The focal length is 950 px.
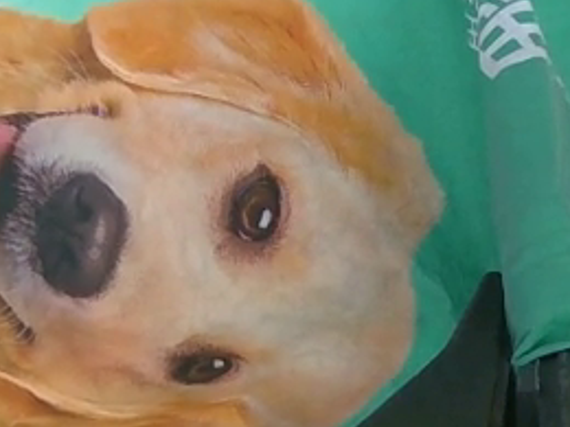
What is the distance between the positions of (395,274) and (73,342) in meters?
0.074

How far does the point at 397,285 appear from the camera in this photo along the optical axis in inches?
7.17

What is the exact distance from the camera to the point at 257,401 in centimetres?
19.8

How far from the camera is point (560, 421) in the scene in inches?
3.35

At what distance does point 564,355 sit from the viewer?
104mm

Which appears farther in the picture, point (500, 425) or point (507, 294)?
point (507, 294)

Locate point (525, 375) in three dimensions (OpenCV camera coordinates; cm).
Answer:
(2.6, 1.8, 10.0)

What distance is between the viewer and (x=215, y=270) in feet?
0.654

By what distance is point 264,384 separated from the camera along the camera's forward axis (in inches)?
7.75

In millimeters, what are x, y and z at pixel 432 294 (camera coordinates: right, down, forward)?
(28, 15, 178)

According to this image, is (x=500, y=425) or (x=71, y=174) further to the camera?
(x=71, y=174)

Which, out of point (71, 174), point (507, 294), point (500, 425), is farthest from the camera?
point (71, 174)

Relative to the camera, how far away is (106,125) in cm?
21.2

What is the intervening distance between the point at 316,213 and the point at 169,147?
1.38 inches

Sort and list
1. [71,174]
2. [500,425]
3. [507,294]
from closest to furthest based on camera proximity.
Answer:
[500,425] → [507,294] → [71,174]

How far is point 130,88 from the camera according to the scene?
0.210 metres

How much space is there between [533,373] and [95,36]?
0.470ft

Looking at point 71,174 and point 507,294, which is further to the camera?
point 71,174

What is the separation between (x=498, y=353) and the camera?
10.6 cm

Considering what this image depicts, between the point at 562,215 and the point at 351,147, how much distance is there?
65 mm

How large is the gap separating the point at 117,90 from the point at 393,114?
0.062 metres

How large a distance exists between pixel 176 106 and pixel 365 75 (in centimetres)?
4.1

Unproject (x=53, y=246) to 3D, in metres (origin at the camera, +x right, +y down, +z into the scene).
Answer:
(-0.046, 0.007, 0.219)
